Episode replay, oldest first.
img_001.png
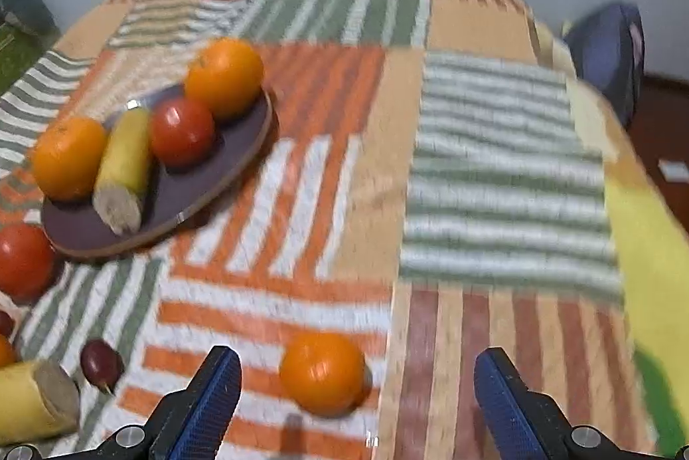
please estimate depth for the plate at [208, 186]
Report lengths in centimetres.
Its depth is about 23.0 cm.
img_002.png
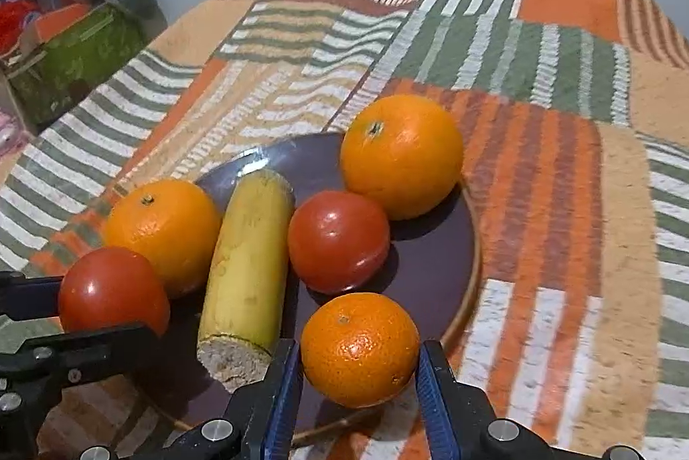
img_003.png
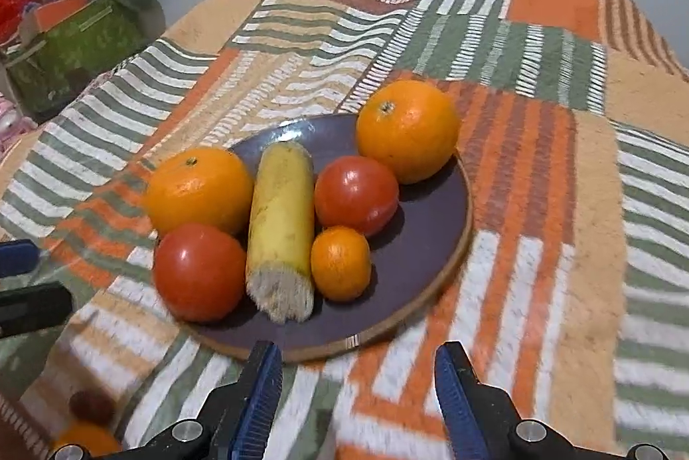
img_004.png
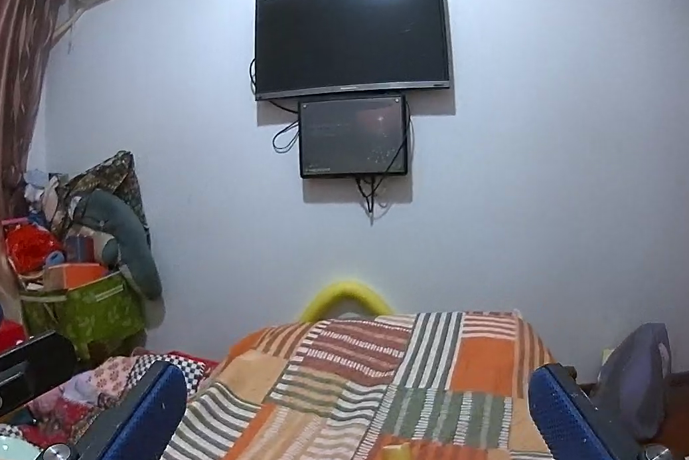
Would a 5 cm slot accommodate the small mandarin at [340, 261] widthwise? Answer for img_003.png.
yes
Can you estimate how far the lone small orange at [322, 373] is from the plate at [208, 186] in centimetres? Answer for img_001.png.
My estimate is 13.9 cm.
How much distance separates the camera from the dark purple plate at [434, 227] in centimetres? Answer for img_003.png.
The camera is 21.7 cm from the dark purple plate at [434, 227].
